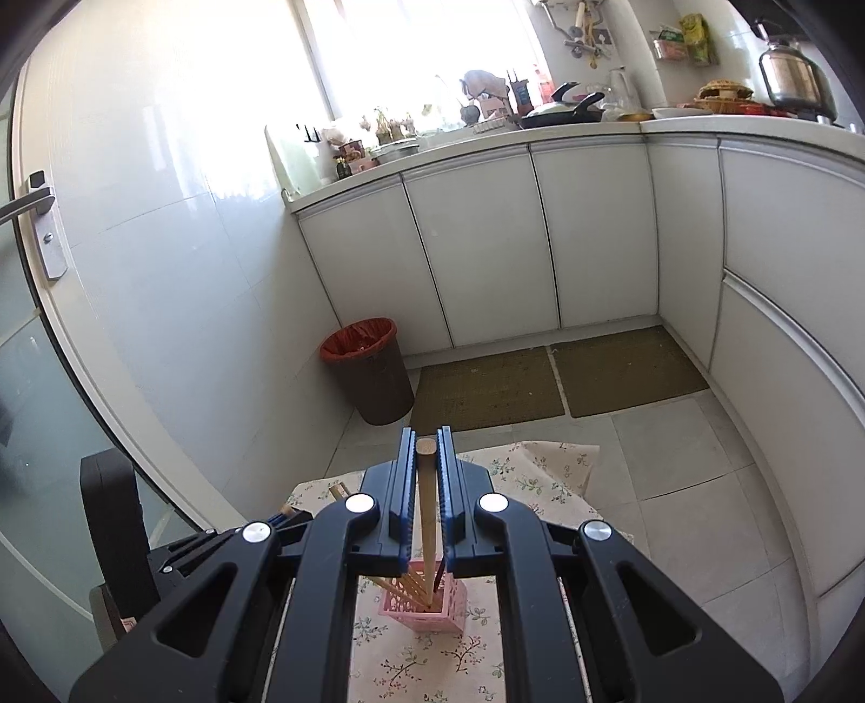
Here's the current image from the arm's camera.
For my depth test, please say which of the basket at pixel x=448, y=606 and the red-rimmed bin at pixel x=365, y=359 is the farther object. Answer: red-rimmed bin
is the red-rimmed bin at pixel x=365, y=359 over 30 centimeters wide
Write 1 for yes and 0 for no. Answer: 0
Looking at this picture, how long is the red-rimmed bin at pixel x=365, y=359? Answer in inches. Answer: 15
